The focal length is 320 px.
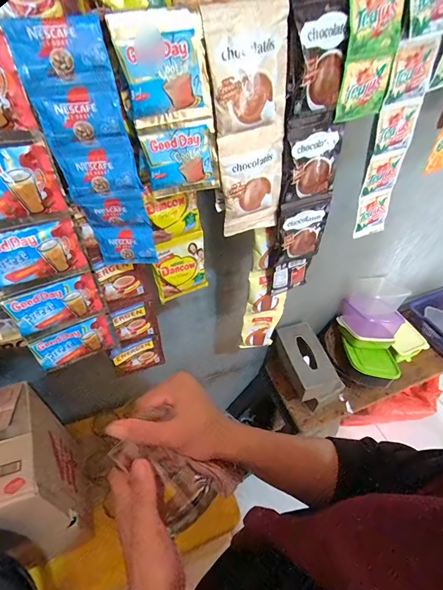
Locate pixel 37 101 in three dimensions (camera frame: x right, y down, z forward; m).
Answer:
(-0.170, -0.179, 0.314)

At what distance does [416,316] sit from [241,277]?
2.586 feet

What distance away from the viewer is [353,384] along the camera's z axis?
102.3 centimetres

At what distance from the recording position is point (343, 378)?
1.030 meters

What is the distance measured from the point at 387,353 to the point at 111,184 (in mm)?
1004

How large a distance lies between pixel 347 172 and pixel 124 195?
56.6 cm

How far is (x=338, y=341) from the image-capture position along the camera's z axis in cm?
110.8

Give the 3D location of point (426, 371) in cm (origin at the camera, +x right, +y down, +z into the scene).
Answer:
(75.3, 28.4, 111.4)

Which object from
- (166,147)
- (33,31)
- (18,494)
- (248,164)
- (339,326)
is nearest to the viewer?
(33,31)

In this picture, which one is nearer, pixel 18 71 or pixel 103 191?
pixel 18 71

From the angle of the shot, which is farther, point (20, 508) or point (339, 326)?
point (339, 326)

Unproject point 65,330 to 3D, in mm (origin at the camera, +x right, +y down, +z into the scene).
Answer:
(-241, 56, 501)

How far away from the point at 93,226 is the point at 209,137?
0.187 m

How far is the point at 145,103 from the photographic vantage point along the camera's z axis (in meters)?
0.346

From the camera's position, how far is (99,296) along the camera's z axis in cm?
50.0

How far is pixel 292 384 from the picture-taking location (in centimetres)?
102.2

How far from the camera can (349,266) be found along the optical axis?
43.21 inches

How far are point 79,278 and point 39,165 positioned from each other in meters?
0.159

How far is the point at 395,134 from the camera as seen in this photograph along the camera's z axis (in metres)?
0.517

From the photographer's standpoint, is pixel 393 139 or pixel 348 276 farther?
pixel 348 276

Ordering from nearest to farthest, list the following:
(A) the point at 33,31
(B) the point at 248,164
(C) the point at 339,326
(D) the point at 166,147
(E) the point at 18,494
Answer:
1. (A) the point at 33,31
2. (D) the point at 166,147
3. (B) the point at 248,164
4. (E) the point at 18,494
5. (C) the point at 339,326

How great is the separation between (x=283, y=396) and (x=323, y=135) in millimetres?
847

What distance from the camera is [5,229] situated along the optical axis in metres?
0.374
